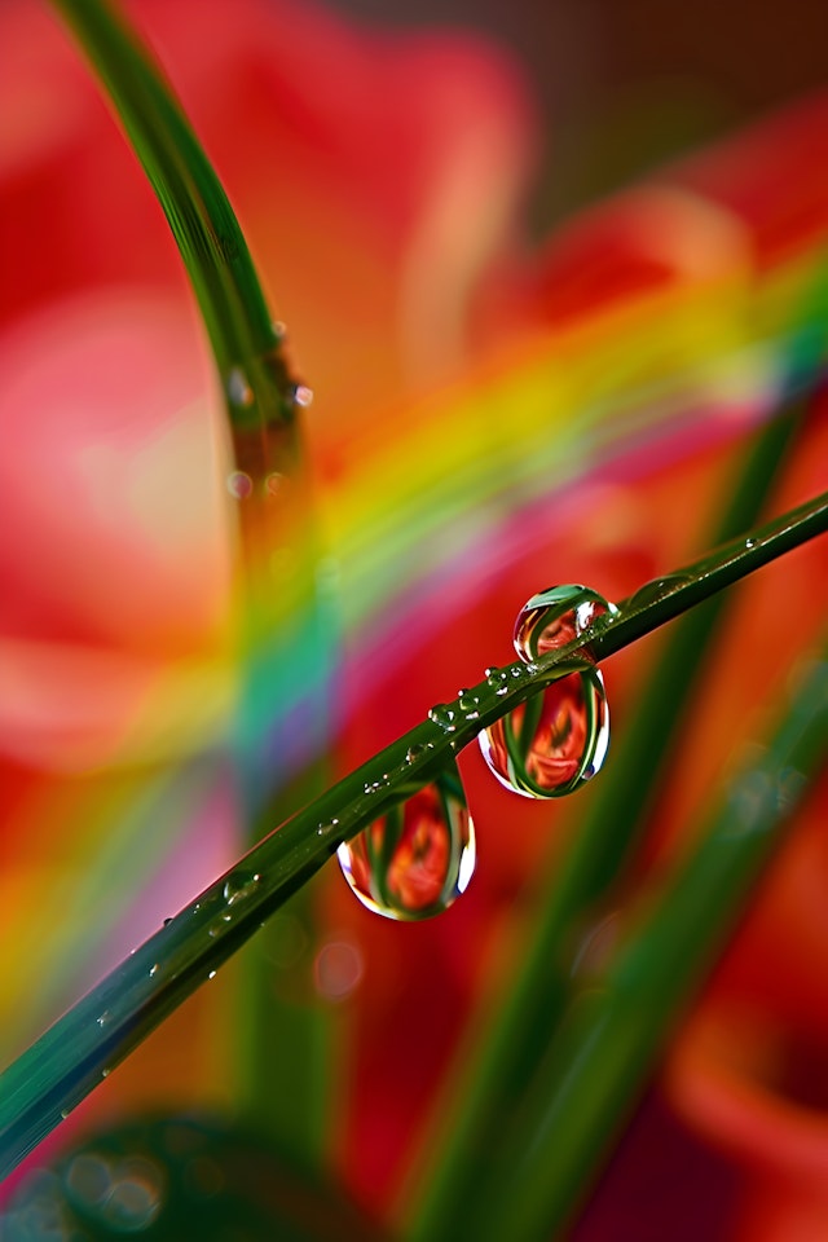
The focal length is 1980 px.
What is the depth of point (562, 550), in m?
0.099
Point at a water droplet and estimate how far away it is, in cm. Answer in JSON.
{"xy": [414, 853], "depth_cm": 5.2}
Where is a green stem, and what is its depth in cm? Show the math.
Position in the image: (575, 892)
Endpoints: (426, 1234), (788, 419)
Apparent size = sqrt((788 - 426)**2 + (1234 - 419)**2) = 892 px
Real size ~ 3.7 cm
Depth = focal length * real size / apparent size = 1980 * 3.7 / 892 = 8.2 cm
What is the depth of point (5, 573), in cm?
10.8
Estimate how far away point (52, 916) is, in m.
0.103
